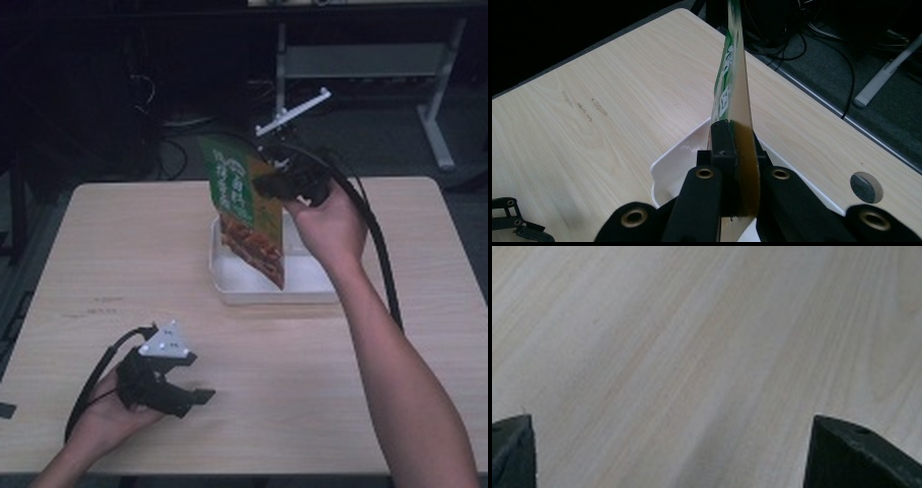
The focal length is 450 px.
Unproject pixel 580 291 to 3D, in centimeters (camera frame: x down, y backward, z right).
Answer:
(-2.9, -17.1, -4.8)

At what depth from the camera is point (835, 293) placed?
0.196 m

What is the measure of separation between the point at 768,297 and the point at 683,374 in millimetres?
50

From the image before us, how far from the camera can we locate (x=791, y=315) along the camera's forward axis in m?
0.185

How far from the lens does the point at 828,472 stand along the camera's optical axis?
94 millimetres

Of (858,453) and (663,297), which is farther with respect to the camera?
(663,297)

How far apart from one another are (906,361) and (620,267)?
0.115 metres

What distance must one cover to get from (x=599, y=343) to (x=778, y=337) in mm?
67

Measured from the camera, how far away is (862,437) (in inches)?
3.65

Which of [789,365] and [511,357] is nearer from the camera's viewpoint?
[511,357]

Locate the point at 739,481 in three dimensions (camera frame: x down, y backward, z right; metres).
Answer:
(0.037, -0.147, 0.010)

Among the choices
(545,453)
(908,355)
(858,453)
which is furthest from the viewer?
(908,355)

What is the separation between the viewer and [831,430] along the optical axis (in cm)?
9.6

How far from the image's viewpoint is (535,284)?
0.168m

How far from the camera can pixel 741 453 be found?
0.499ft

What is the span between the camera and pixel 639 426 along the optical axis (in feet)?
0.488

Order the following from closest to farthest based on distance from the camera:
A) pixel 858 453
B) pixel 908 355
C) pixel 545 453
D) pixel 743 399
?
pixel 858 453 → pixel 545 453 → pixel 743 399 → pixel 908 355

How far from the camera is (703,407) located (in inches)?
6.20

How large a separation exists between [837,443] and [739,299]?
0.333 feet

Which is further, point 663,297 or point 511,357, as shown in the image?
point 663,297

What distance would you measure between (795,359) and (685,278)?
53 mm

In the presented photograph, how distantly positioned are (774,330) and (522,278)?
9.8 centimetres

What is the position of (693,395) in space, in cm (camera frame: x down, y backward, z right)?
(1.0, -15.9, -0.5)
